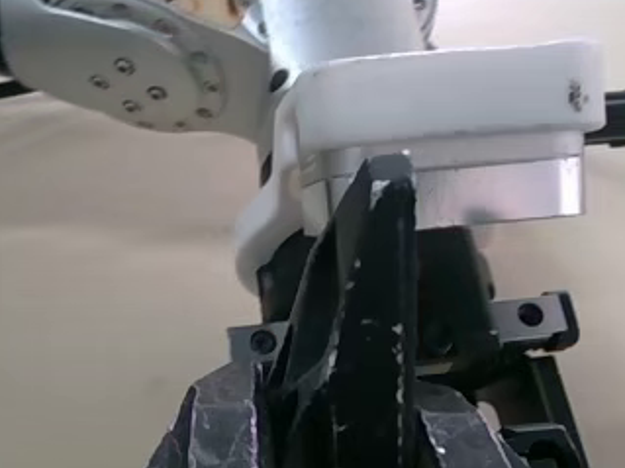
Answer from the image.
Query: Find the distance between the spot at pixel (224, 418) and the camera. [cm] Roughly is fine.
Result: approx. 8 cm
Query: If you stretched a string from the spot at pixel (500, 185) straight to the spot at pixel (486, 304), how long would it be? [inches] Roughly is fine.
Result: approx. 1 in
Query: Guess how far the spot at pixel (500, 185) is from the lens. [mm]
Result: approx. 128 mm
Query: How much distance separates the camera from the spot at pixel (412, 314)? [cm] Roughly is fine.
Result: approx. 7 cm
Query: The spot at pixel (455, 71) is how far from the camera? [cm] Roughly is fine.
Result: approx. 13 cm
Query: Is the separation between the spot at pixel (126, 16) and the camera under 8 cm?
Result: no
